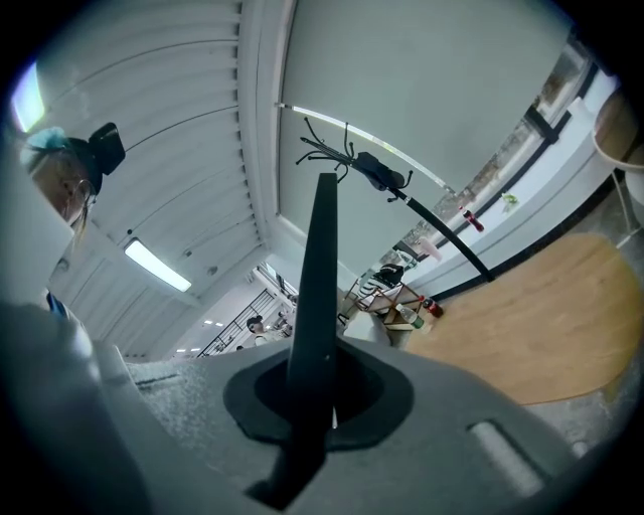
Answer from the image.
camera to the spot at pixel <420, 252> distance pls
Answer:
1.626m
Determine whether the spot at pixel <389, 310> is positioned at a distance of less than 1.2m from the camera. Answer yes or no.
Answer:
no
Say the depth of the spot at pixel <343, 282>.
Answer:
2.548m
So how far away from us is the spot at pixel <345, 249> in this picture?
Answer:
2.220m
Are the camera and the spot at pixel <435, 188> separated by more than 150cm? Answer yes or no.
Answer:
no
